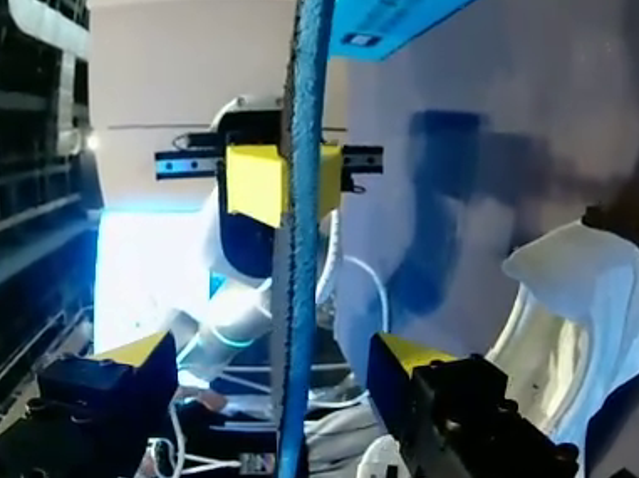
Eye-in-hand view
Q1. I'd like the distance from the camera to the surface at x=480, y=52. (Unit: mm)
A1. 309 millimeters.

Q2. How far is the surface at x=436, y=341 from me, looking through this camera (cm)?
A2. 42.8 centimeters.

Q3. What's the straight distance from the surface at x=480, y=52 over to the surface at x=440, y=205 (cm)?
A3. 19.2 centimeters.

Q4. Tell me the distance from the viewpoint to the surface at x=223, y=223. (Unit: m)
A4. 0.227 meters.

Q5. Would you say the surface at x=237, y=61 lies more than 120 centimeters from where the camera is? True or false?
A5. True.

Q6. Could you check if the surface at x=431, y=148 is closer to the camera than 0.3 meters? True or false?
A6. False.

